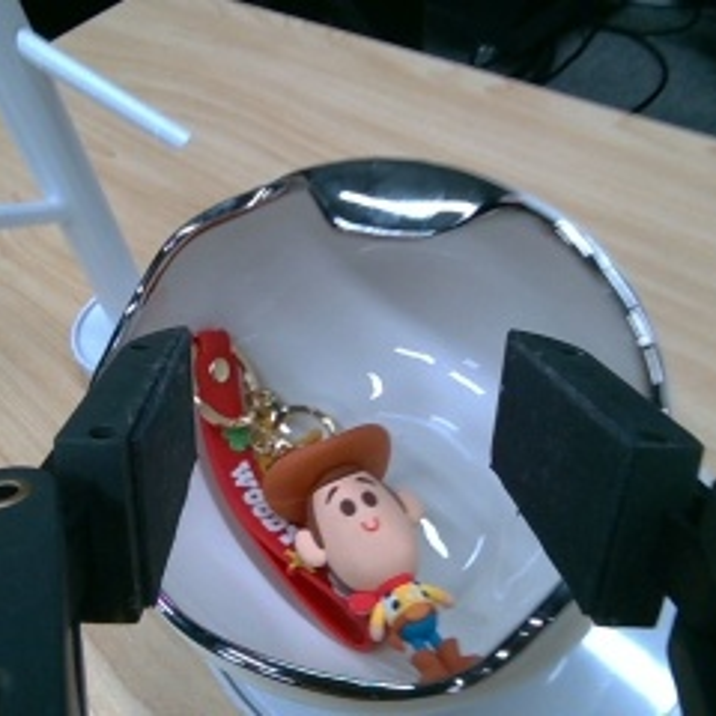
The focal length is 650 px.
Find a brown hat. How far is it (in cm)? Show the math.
Position in the image: (353, 451)
Edges: (269, 504), (387, 435)
Size in the image = sqrt((387 - 269)**2 + (504 - 435)**2) = 137 px
Actual size ~ 3.8 cm
Distance from the camera = focal length * actual size / size in the image = 650 * 3.8 / 137 = 18.0 cm
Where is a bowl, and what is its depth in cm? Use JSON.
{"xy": [368, 272], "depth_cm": 19.7}
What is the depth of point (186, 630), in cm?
13.9
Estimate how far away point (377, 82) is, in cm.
38.5
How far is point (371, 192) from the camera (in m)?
0.145
